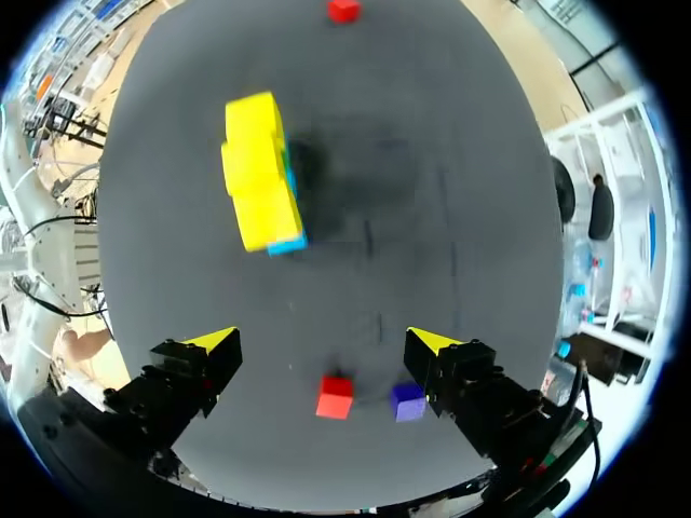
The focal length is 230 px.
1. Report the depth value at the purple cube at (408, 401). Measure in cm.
17.9 cm
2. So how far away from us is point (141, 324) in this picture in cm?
21.2 cm
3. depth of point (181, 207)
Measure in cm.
20.4 cm
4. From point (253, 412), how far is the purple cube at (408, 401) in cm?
18.1 cm
